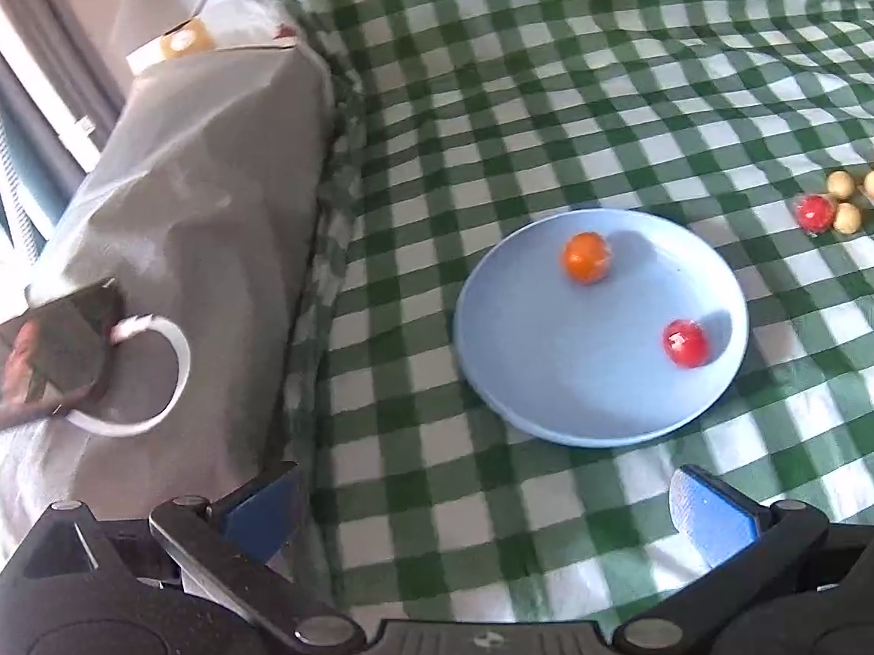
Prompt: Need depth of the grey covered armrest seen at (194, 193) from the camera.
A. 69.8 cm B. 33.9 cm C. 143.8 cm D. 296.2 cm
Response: B

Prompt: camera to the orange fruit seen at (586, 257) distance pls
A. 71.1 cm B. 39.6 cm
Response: B

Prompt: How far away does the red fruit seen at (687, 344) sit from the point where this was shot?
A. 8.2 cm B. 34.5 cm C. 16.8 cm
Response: B

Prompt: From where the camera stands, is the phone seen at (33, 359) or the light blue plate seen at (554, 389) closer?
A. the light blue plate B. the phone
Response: B

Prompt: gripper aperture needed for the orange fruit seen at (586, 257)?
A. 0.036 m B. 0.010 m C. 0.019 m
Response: A

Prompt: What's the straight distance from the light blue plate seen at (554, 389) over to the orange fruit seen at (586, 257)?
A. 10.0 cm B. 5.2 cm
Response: A

